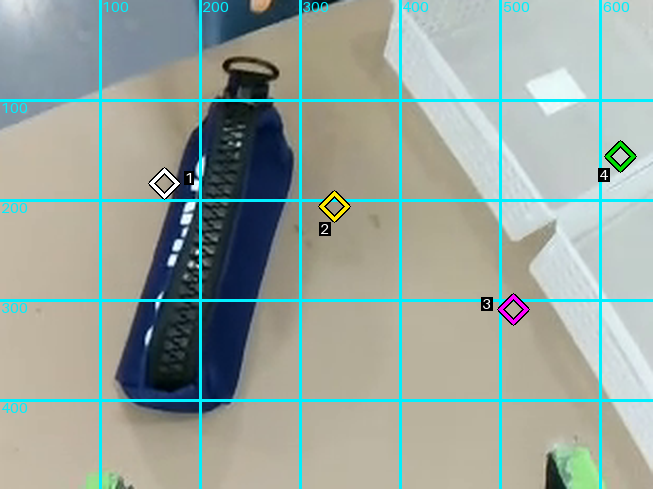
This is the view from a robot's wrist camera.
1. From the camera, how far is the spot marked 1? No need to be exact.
54 cm.
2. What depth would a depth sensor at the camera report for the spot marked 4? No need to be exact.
63 cm.
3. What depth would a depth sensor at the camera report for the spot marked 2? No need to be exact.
56 cm.
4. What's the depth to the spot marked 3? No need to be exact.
56 cm.
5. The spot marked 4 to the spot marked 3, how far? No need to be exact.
19 cm.
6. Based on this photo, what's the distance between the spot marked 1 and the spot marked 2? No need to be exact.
13 cm.
